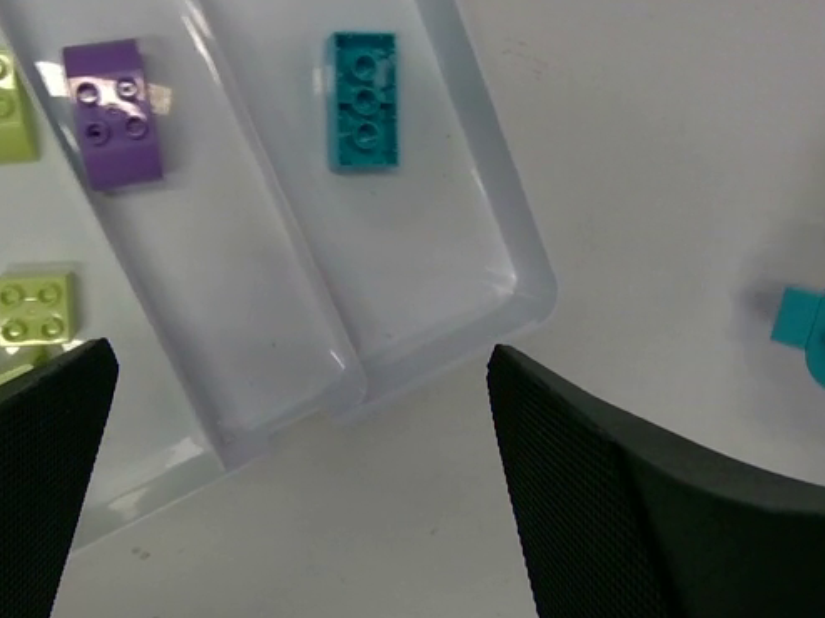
On the horizontal axis of the image, the teal lego brick at (363, 60) is positioned relative to the gripper on the right.
Direction to move the gripper sideways, away from the purple lego at (106, 77): right.
